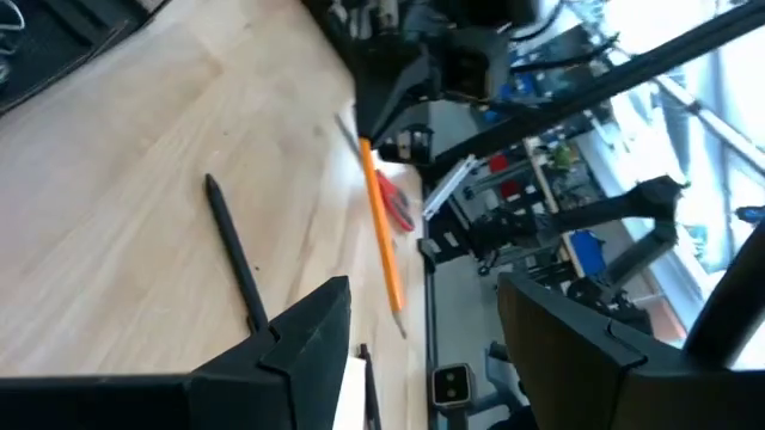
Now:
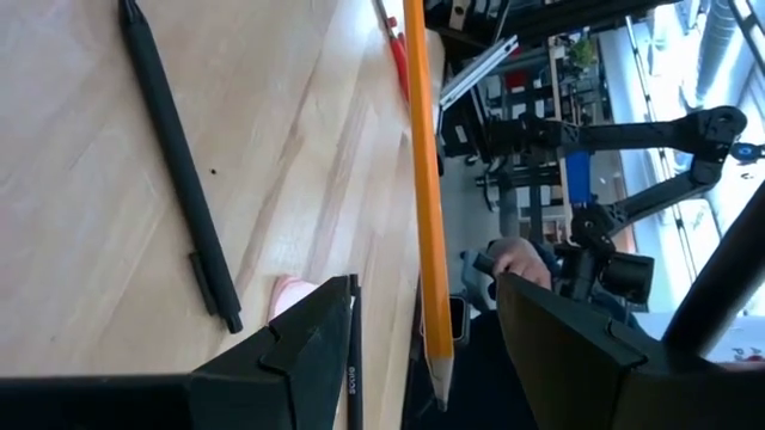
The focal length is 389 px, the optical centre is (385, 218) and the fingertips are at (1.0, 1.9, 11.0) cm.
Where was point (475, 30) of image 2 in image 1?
[416, 156]
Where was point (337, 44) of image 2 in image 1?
[330, 186]
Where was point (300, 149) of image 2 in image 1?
[312, 253]
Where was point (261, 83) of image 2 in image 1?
[281, 214]
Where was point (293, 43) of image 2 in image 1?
[300, 189]
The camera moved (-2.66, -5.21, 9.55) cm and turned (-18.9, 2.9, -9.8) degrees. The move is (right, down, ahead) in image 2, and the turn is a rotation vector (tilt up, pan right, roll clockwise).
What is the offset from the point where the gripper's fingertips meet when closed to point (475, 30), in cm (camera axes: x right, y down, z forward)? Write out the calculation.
In image 1: (416, 156)
Lens distortion: small
Without the rotation = (416, 156) rotated by (18.9, -2.9, 9.8) degrees = (422, 18)
Shift in x = 422 - 475 = -53 px
Pixels from centre = 422 - 385 = 37 px
Depth = (focal length · move right - pixels from centre · move ahead) / shift = (389 · (-2.66) - 37 · 9.55) / (-53) = (-1034.74 - 353.35) / (-53) = -1388.09 / (-53) = 26.2 cm
Right of the camera = (x - centre x) · depth / focal length = (475 - 385) · 26.2 / 389 = 6.1 cm
Down from the camera = (y - centre y) · depth / focal length = (30 - 218) · 26.2 / 389 = -12.7 cm
From the fingertips = (right, down, depth) - fingertips = (6.1, -12.7, 26.2) - (1.0, 1.9, 11.0) = (5.1, -14.6, 15.2) cm
Between the fingers? no
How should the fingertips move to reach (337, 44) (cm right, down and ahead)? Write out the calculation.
In image 1: (330, 186)
Lens distortion: small
Without the rotation = (330, 186) rotated by (18.9, -2.9, 9.8) degrees = (322, 36)
Shift in x = 322 - 337 = -15 px
Pixels from centre = 322 - 385 = -63 px
Depth = (focal length · move right - pixels from centre · move ahead) / shift = (389 · (-2.66) - (-63) · 9.55) / (-15) = (-1034.74 - (-601.65)) / (-15) = -433.09 / (-15) = 28.9 cm
Right of the camera ≈ -3.7 cm
Down from the camera ≈ -13.1 cm
From the fingertips = (right, down, depth) - fingertips = (-3.7, -13.1, 28.9) - (1.0, 1.9, 11.0) = (-4.7, -15.0, 17.9) cm
Between the fingers? no
